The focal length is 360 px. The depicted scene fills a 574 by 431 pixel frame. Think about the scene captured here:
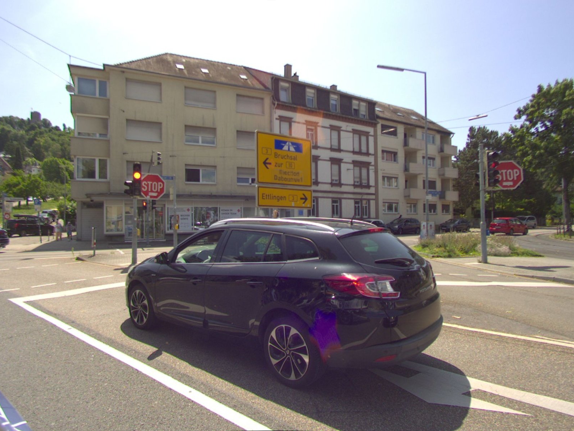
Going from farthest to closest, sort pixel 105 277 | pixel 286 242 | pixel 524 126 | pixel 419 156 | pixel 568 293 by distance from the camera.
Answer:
pixel 419 156 > pixel 524 126 > pixel 105 277 > pixel 568 293 > pixel 286 242

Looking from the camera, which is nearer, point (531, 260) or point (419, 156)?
point (531, 260)

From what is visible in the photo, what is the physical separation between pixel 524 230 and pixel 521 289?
31.4 metres

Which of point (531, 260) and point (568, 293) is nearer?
point (568, 293)

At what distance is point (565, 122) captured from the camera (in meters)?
31.4

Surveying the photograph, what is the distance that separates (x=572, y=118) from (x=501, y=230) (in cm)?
1045

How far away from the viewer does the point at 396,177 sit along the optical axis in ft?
132

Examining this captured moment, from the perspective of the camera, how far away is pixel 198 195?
2774 centimetres

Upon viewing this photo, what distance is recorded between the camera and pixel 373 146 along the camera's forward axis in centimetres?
3824

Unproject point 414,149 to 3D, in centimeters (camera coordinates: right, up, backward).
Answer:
(1437, 721, -4107)

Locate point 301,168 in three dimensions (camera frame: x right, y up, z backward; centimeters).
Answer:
(36, 112, -888)

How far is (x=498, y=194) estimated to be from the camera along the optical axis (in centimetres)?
5709

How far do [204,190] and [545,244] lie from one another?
2329 centimetres

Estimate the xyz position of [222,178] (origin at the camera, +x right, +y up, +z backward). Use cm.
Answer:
(-520, 289, -2866)

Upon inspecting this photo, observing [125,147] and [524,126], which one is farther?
[524,126]

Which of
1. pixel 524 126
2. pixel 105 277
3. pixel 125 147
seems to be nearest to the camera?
pixel 105 277

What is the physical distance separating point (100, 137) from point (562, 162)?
38605 mm

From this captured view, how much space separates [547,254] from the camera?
1521 cm

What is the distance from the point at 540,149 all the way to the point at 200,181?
2963 centimetres

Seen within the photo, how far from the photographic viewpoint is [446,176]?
4395 centimetres

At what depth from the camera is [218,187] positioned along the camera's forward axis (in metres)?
28.5

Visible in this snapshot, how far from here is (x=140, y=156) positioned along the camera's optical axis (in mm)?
26002

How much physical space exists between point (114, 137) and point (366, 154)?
23.8 meters
